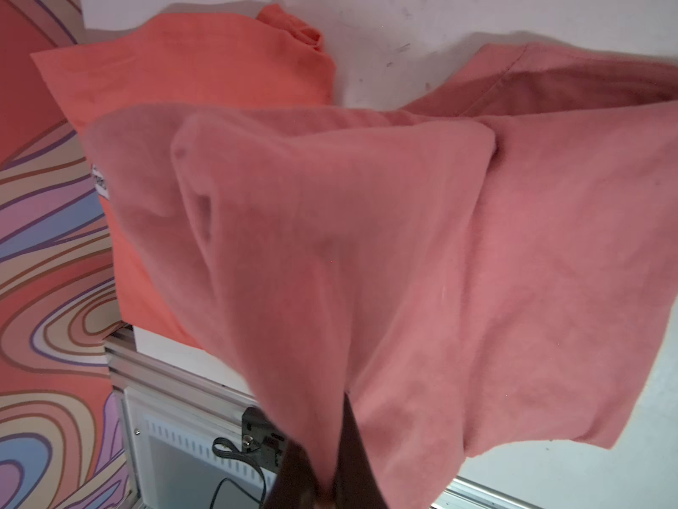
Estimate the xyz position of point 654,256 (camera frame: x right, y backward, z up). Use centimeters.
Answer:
(16.6, -16.2, -0.1)

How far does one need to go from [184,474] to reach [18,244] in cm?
33.8

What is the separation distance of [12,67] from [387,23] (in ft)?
1.040

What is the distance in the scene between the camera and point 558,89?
162 mm

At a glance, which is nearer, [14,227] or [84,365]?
[14,227]

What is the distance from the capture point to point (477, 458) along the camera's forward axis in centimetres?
25.8

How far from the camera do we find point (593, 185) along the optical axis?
15.6cm

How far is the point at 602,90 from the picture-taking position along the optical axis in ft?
0.520

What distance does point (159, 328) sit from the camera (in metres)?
0.297

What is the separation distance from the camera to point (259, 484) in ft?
1.134

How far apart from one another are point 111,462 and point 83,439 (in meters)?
0.080

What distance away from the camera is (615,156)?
150 millimetres

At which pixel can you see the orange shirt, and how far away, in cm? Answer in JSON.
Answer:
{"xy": [198, 66], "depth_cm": 19.9}

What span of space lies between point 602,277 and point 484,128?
0.347 feet

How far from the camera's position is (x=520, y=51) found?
163mm

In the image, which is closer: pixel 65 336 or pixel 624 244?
pixel 624 244

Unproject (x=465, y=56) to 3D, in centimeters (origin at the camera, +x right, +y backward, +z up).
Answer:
(7.5, -17.4, 11.1)
